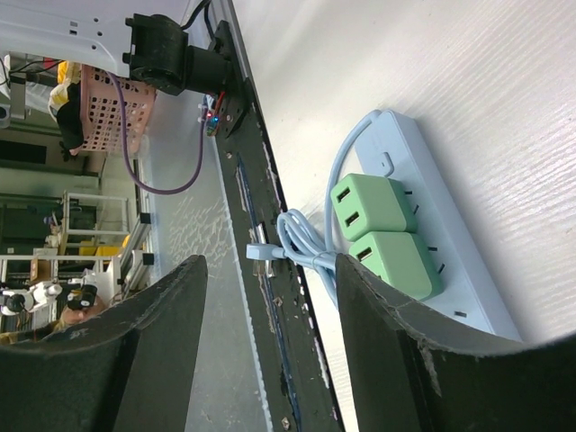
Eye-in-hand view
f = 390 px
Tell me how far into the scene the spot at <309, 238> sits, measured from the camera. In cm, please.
36.6 cm.
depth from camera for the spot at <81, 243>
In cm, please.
440.1 cm.
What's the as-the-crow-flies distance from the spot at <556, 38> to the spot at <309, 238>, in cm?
22.8 cm.
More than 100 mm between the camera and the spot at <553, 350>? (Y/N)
N.
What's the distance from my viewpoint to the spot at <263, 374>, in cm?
44.9 cm.
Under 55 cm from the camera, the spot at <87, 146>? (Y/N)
N.
